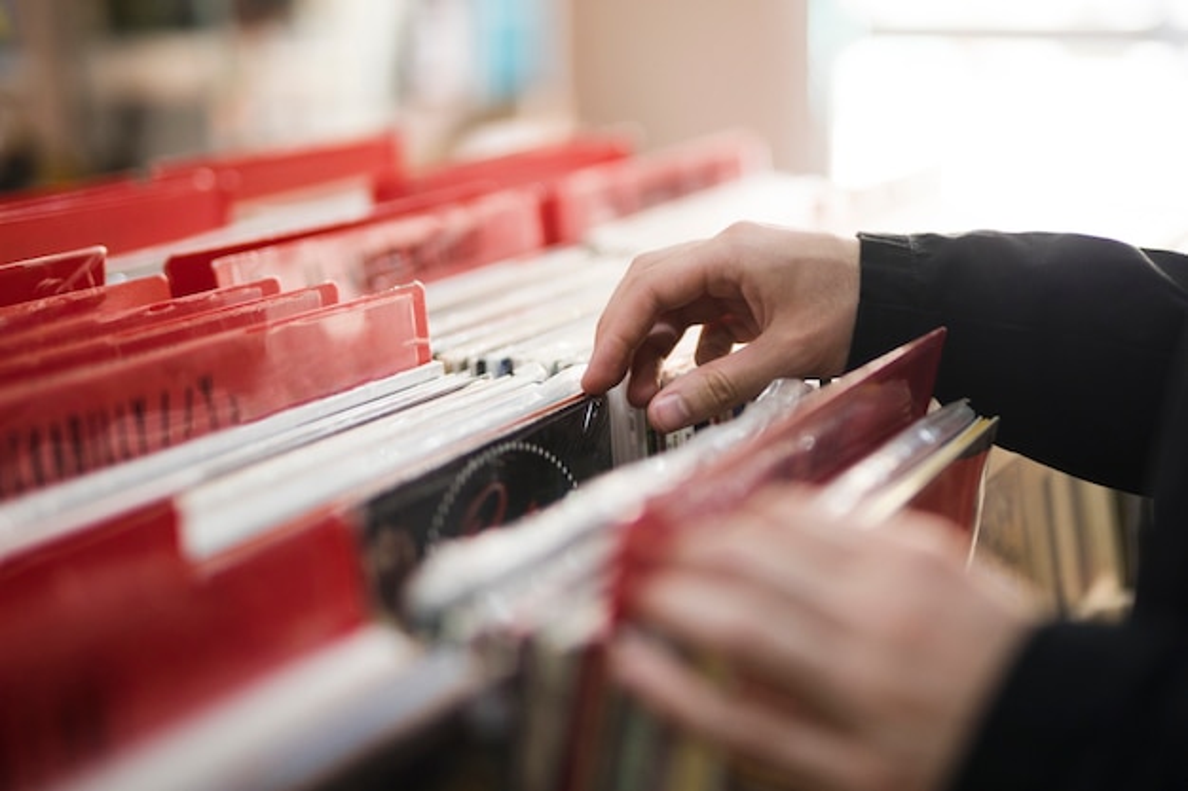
how far away is the red divider tab located at (204, 272) from the camera in this shot
Give it in feet. Round it. Reply in plain English.
The depth at the red divider tab located at (204, 272) is 5 feet.
